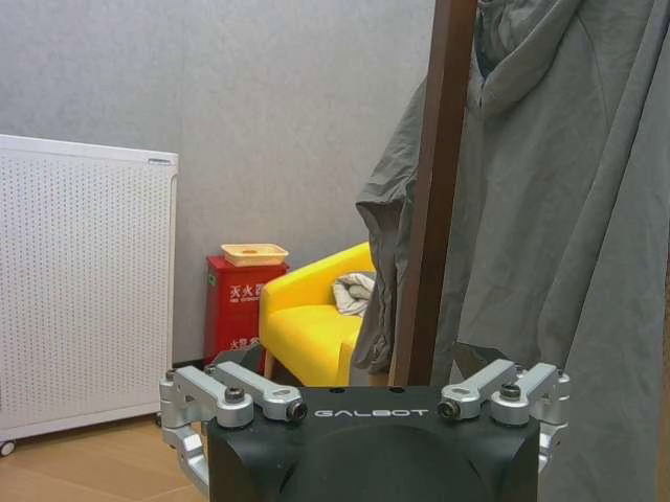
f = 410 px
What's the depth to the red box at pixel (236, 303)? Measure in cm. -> Depth: 195.9 centimetres.
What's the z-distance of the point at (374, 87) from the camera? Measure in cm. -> Estimated at 226.2 centimetres.
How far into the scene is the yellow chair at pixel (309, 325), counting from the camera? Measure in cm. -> Around 181.1 centimetres.
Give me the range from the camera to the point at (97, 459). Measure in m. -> 1.454 metres from the camera.
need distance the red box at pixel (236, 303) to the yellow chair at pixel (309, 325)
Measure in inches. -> The distance is about 15.6 inches.
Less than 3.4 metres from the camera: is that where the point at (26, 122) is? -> Yep
